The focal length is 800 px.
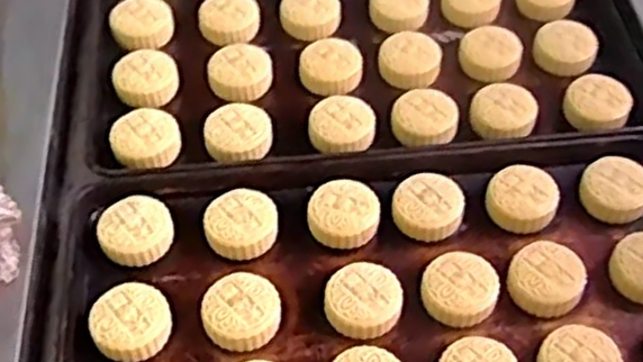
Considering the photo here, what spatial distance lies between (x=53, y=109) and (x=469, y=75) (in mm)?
452

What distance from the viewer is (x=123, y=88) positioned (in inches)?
34.50

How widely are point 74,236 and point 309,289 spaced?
0.225 metres

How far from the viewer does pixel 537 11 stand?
992 mm

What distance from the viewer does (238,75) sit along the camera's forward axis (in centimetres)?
88.1

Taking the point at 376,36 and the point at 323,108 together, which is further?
the point at 376,36

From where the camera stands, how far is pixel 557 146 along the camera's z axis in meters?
0.832

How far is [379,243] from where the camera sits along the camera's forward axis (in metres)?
0.779

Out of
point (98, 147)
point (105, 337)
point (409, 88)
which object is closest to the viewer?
point (105, 337)

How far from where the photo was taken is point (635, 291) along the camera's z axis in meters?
0.718

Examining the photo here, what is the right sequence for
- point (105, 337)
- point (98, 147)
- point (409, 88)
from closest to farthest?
1. point (105, 337)
2. point (98, 147)
3. point (409, 88)

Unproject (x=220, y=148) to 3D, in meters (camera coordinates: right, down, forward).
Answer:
(-0.102, -0.030, 0.828)

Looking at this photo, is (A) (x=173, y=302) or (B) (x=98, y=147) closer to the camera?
(A) (x=173, y=302)

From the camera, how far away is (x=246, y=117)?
2.769 ft

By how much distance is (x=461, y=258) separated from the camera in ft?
2.373

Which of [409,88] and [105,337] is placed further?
[409,88]

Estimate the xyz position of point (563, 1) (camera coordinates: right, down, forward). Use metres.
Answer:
(0.288, -0.210, 0.975)

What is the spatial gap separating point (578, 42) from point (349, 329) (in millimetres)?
456

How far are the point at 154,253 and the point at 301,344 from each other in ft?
0.539

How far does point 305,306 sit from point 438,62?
343 millimetres

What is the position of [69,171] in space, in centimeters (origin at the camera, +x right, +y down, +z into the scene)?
(-25.9, -0.7, 84.1)

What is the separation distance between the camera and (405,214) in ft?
2.523

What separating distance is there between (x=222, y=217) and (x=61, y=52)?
0.295 meters
